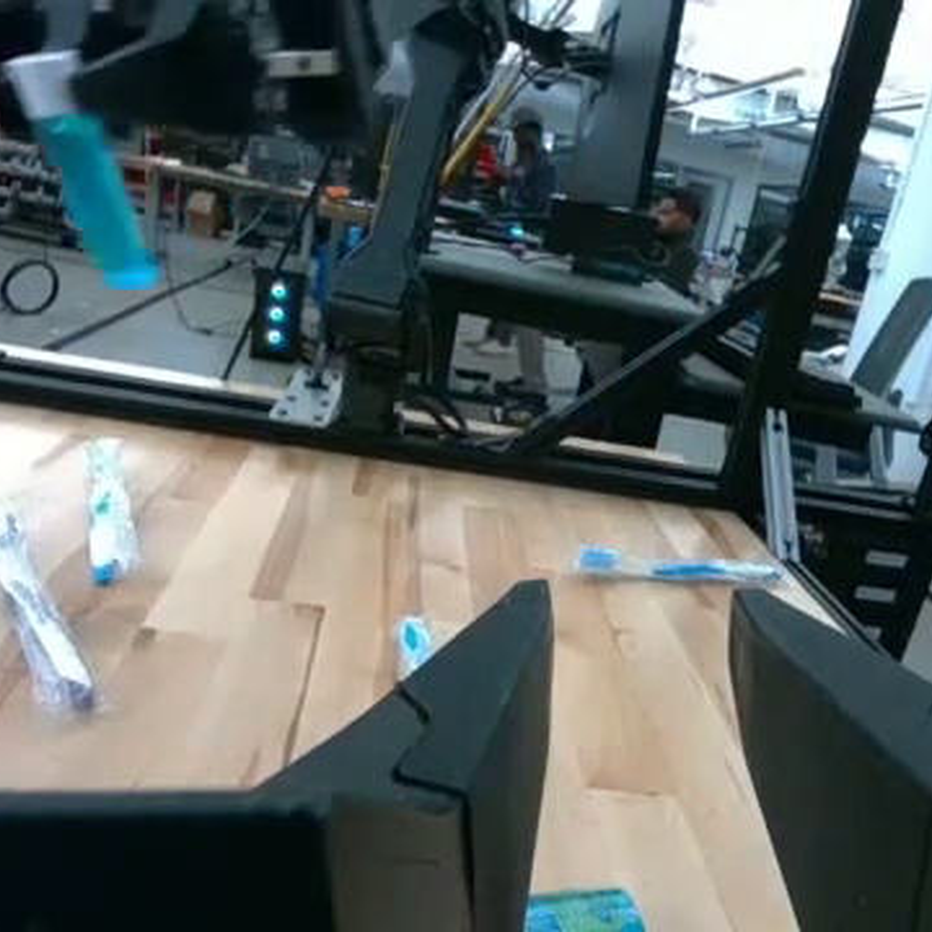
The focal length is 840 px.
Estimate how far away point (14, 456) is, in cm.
48.1
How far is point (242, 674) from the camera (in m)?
0.352
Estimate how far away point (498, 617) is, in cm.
9.5
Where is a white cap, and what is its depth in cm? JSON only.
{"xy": [37, 73], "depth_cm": 29.2}
